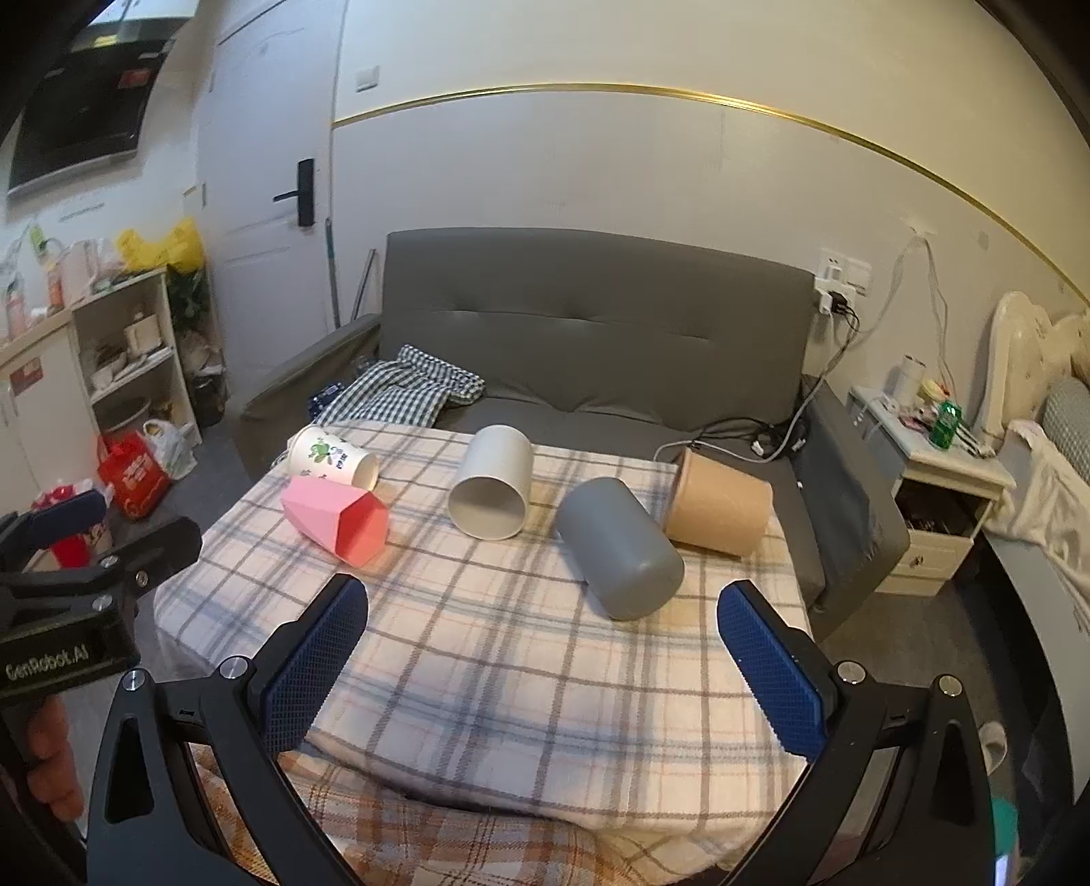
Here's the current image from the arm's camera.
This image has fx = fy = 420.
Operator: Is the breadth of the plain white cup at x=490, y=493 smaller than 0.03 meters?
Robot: No
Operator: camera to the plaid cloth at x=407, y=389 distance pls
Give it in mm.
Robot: Approximately 1016 millimeters
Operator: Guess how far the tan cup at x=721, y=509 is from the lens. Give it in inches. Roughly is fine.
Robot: Approximately 13 inches
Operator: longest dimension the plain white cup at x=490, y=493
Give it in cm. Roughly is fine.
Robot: Approximately 11 centimeters
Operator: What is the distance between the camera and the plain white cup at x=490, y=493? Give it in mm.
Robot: Approximately 399 millimeters
